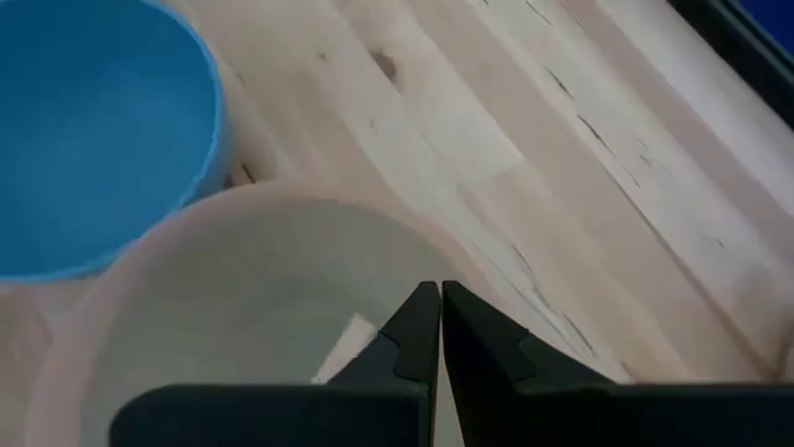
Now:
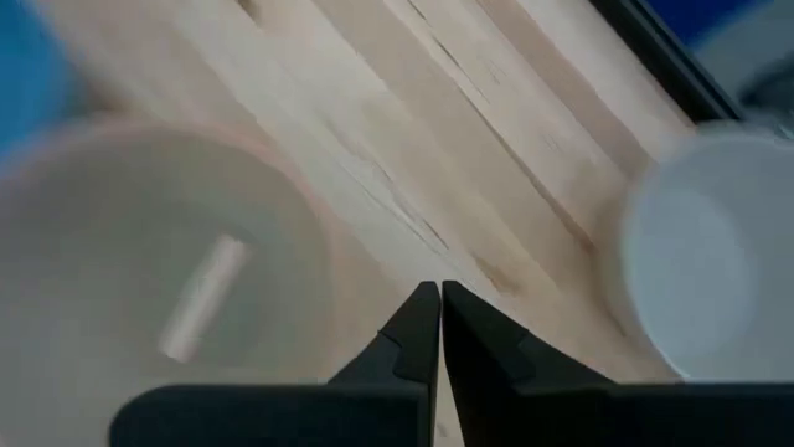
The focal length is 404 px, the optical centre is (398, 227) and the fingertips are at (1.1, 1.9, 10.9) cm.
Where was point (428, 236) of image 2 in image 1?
[571, 335]
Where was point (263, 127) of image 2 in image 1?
[400, 196]
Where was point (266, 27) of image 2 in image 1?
[405, 93]
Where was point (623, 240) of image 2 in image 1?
out of view
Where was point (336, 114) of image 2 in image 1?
[472, 187]
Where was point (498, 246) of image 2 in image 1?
[652, 357]
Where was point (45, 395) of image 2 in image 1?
out of view
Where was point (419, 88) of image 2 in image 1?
[561, 164]
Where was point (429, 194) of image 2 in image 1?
[573, 286]
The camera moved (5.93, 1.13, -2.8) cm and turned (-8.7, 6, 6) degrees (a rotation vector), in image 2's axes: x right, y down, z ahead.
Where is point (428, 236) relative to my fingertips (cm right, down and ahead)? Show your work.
Same point in image 1: (571, 335)
Lens distortion: small
Corrected for the turn = (571, 335) rotated by (8.7, -6, -6) degrees = (526, 253)
Disparity in x = 526 - 428 = 98 px
Pixels from centre = 526 - 398 = 128 px
Depth = (focal length * move right - pixels from centre * move ahead) / disparity = (404 * 5.93 - 128 * (-2.8)) / 98 = (2395.72 - (-358.4)) / 98 = 2754.12 / 98 = 28.1 cm
Right of the camera = (x - centre x) * depth / focal length = (428 - 398) * 28.1 / 404 = 2.1 cm
Down from the camera = (y - centre y) * depth / focal length = (236 - 227) * 28.1 / 404 = 0.6 cm
Offset = (right, down, depth) - fingertips = (2.1, 0.6, 28.1) - (1.1, 1.9, 10.9) = (1.0, -1.3, 17.2) cm
Between the fingers? no
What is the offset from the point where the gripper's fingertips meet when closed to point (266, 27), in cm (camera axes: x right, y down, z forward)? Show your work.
Same point in image 1: (405, 93)
Lens distortion: small
Corrected for the turn = (405, 93) rotated by (8.7, -6, -6) degrees = (343, 22)
Disparity in x = 343 - 266 = 77 px
Pixels from centre = 343 - 398 = -55 px
Depth = (focal length * move right - pixels from centre * move ahead) / disparity = (404 * 5.93 - (-55) * (-2.8)) / 77 = (2395.72 - 154) / 77 = 2241.72 / 77 = 29.1 cm
Right of the camera ≈ -9.7 cm
Down from the camera ≈ -14.5 cm
Offset = (right, down, depth) - fingertips = (-9.7, -14.5, 29.1) - (1.1, 1.9, 10.9) = (-10.8, -16.4, 18.2) cm
Between the fingers? no
